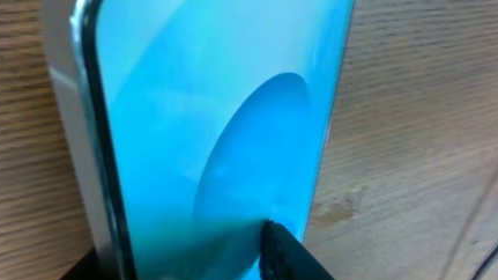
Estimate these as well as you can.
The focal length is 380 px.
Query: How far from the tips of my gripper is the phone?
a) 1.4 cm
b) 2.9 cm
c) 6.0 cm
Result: c) 6.0 cm
